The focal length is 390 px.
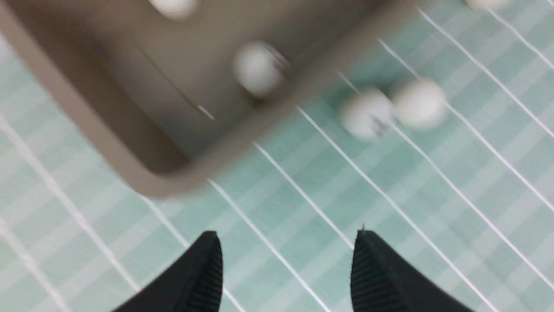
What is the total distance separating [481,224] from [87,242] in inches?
12.49

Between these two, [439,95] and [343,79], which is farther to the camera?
[343,79]

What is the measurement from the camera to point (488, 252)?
0.32m

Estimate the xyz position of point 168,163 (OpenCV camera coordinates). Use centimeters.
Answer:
(-7.9, 0.2, 28.2)

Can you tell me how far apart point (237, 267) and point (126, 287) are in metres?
0.09

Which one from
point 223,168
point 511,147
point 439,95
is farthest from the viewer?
point 511,147

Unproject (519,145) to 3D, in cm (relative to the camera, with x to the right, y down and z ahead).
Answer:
(20.4, -1.3, 33.3)

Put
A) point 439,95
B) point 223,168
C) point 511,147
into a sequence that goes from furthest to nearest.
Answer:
point 511,147 > point 439,95 > point 223,168

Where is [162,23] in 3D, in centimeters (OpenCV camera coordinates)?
(-10.4, -12.3, 35.1)

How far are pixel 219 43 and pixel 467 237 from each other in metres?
0.27

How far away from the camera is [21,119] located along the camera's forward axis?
1.097 feet

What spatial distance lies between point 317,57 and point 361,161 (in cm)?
10.0

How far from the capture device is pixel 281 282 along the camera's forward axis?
1.011 ft

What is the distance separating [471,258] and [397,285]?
0.27 metres

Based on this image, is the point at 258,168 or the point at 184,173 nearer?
the point at 184,173

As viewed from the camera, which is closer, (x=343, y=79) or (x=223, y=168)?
(x=223, y=168)

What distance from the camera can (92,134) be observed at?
23.7 cm

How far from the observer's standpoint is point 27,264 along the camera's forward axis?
307 millimetres

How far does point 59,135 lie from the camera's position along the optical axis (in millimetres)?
331

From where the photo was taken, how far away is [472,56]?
0.35m

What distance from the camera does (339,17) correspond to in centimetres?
35.5

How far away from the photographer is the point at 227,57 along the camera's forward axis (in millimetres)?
345

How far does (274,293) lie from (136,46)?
0.793 feet
